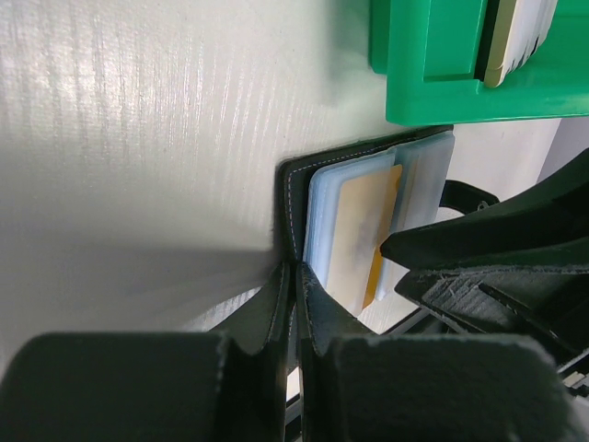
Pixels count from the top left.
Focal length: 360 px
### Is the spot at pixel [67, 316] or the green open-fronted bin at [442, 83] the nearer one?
the spot at pixel [67, 316]

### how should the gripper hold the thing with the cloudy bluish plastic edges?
gently, without crushing it

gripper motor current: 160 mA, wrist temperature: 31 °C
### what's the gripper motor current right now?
160 mA

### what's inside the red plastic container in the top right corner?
the container there is green, not red, and it has something with pale layers in it.

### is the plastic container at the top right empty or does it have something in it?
it has something in it.

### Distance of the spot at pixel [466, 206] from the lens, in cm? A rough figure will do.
25 centimetres

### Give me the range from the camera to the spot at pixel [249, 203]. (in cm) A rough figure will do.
12 centimetres

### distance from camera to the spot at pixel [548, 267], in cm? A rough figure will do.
15 centimetres

